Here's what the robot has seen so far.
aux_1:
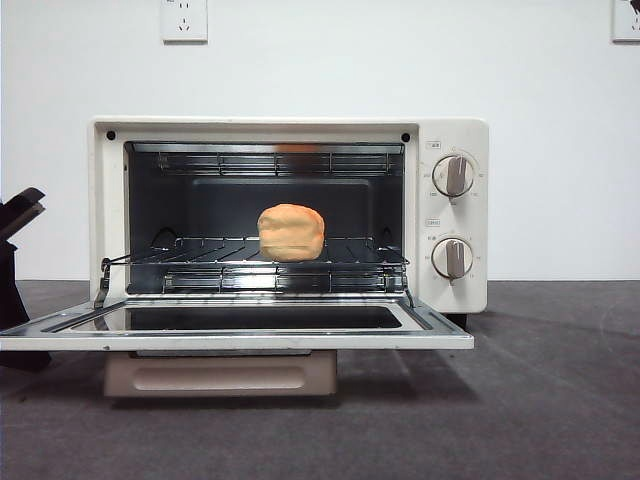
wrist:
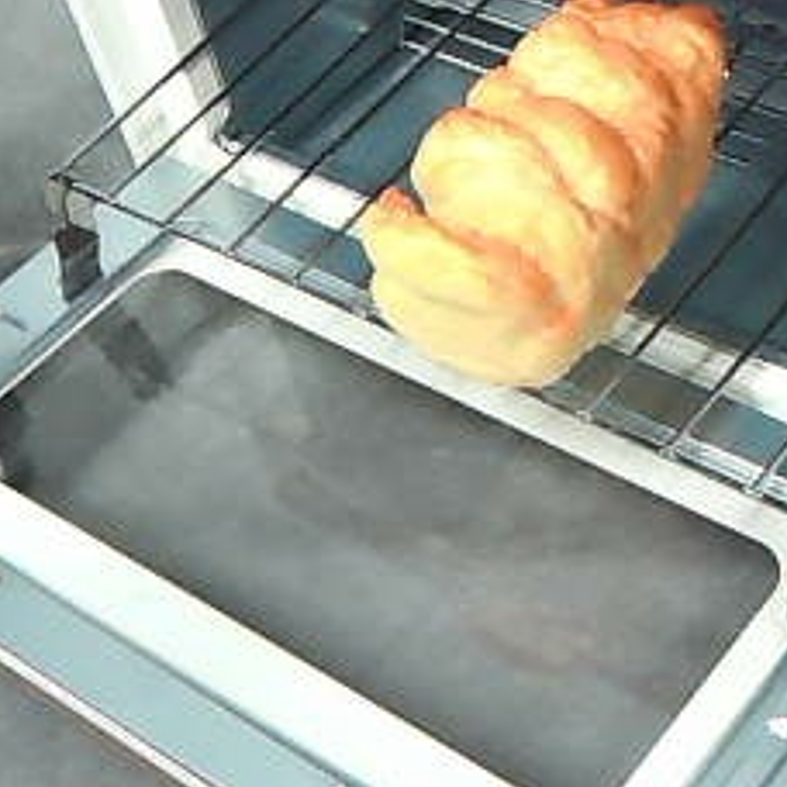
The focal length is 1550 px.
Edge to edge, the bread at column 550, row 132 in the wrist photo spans 5.8 cm.
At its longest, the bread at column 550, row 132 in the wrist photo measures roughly 10.6 cm.
